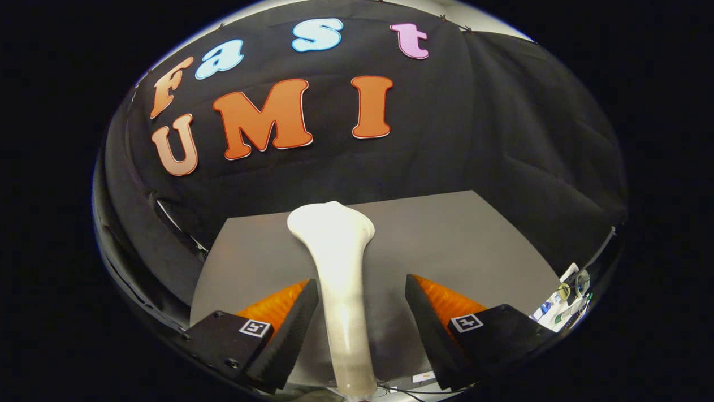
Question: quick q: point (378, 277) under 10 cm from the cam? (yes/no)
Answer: no

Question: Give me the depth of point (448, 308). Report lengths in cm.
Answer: Roughly 8.4 cm from the viewpoint.

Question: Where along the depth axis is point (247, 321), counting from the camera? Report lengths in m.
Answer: The camera is 0.063 m from point (247, 321).

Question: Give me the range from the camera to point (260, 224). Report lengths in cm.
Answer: Estimated at 30.8 cm.

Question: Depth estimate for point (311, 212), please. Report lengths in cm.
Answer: Point (311, 212) sits about 26.8 cm away.

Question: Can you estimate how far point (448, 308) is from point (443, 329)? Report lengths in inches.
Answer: Around 0.9 in, point to point.

